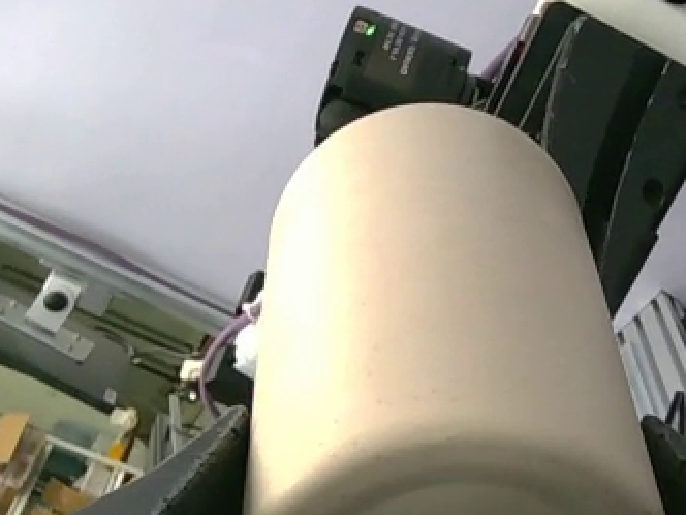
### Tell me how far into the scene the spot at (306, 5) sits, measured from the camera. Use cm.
75.6

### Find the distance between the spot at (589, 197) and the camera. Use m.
0.237

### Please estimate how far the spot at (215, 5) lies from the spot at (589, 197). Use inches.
23.6

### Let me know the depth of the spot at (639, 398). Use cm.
84.1

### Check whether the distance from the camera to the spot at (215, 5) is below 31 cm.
no

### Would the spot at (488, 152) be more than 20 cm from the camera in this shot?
no

